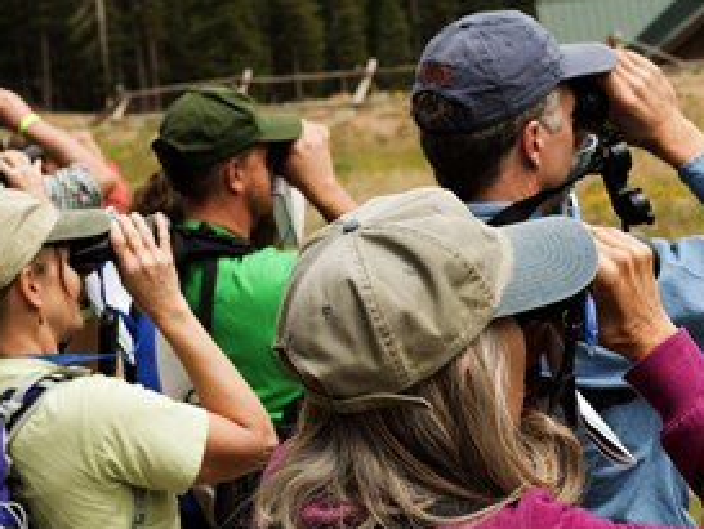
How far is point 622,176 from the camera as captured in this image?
284 cm

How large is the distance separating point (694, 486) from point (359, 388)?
502mm

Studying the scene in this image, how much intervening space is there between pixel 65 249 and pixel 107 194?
5.91 feet

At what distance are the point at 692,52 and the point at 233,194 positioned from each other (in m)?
49.4

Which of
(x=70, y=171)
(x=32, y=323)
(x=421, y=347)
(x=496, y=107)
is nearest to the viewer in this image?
(x=421, y=347)

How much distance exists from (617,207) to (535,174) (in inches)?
9.4

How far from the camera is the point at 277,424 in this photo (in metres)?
4.11

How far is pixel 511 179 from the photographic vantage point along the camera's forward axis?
9.43 ft

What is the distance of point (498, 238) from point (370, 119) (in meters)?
37.8

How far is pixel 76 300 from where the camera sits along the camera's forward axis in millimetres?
3691

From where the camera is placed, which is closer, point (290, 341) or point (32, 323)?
point (290, 341)

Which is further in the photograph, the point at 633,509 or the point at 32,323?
the point at 32,323

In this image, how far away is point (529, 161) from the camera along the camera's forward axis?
113 inches

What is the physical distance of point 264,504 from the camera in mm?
2048

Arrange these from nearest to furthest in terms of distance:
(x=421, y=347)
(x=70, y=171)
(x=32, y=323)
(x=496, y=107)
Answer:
1. (x=421, y=347)
2. (x=496, y=107)
3. (x=32, y=323)
4. (x=70, y=171)

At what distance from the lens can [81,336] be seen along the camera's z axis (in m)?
4.58

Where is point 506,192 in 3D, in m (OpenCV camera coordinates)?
(0.30, -0.14, 2.87)

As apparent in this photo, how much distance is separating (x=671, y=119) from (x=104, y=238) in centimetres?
145

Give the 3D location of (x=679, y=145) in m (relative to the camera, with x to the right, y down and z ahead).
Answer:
(0.64, -0.23, 2.89)

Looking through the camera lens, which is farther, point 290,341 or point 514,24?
point 514,24

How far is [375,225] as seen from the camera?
2.06m

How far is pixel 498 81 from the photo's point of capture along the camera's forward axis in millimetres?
2827

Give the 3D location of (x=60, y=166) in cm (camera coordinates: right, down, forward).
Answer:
(-104, -35, 552)
